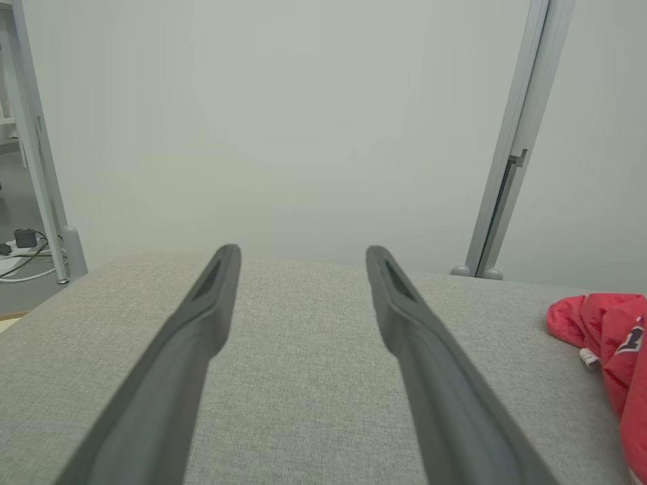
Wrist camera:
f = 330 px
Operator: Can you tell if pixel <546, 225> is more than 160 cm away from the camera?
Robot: no
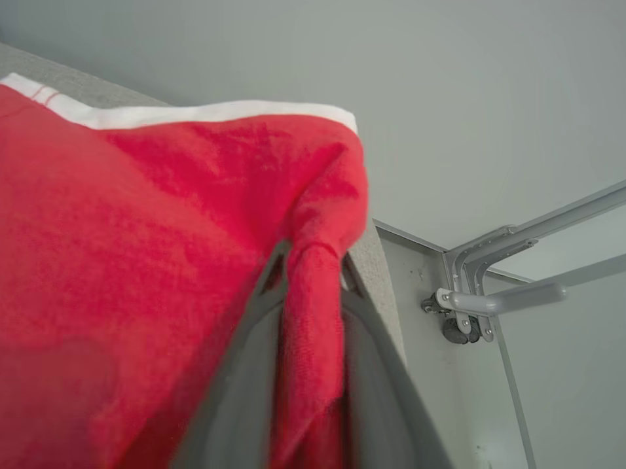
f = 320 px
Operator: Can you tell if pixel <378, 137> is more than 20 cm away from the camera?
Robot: yes
